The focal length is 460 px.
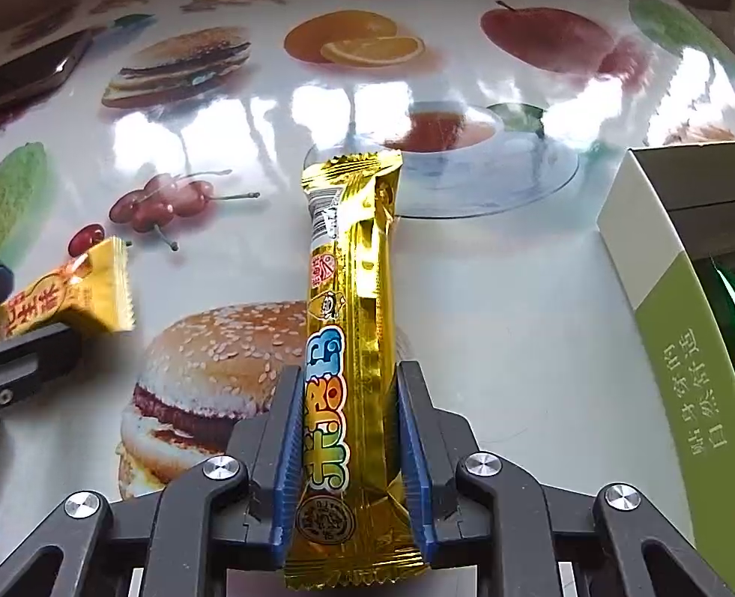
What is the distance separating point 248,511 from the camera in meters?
0.074

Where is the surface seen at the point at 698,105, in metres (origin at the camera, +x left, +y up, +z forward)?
(-0.178, 0.097, 0.182)

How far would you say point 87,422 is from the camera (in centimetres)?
12.9

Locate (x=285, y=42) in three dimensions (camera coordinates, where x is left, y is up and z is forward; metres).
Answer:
(0.046, 0.144, 0.228)

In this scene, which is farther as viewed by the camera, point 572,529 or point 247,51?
point 247,51

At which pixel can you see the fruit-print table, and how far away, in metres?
(498,289), 0.143 metres

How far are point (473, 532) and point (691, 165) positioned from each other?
13.7 cm

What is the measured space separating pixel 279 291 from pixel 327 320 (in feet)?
0.123

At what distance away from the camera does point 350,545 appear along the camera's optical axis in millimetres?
97

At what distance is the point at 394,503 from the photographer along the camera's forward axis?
101mm

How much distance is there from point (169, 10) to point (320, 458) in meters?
0.340

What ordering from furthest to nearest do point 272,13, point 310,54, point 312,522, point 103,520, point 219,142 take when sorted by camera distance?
point 272,13 → point 310,54 → point 219,142 → point 312,522 → point 103,520

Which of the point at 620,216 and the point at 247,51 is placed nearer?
the point at 620,216

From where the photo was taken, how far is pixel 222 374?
0.136m

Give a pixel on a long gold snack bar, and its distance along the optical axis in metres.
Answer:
(352, 319), 0.116 metres

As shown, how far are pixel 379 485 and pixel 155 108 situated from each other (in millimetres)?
210

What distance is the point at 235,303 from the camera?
0.484 ft

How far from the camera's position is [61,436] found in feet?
0.416

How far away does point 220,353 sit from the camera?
0.139m
